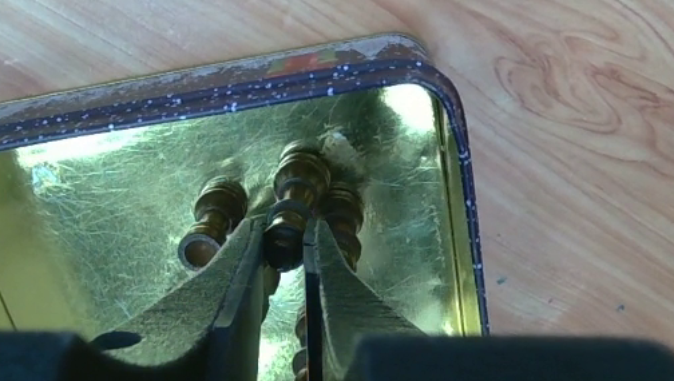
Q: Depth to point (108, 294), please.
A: I'd say 21.3 cm.
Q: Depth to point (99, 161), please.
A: I'd say 18.9 cm.
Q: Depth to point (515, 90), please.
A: I'd say 18.3 cm.
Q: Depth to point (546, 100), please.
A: I'd say 18.5 cm.
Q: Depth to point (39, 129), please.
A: I'd say 14.0 cm.
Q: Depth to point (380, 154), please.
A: I'd say 18.4 cm.
